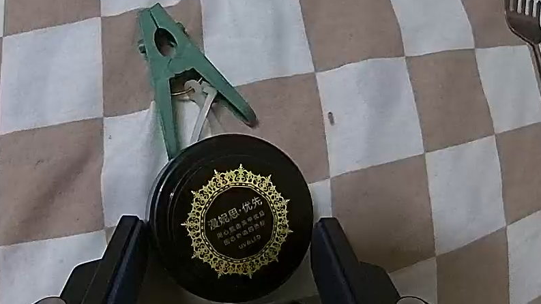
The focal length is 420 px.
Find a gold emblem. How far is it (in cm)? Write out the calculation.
Position in the image: (239, 176)
Edge pixels: (220, 275), (255, 173)
Apparent size = √((255 − 220)² + (275 − 173)²) = 108 px
Physical size ≈ 3.0 cm
Distance from the camera = focal length × physical size ÷ apparent size = 420 × 3.0 ÷ 108 = 11.7 cm
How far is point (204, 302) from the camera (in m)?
0.122
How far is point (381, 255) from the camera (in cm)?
13.3
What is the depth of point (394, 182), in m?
0.140
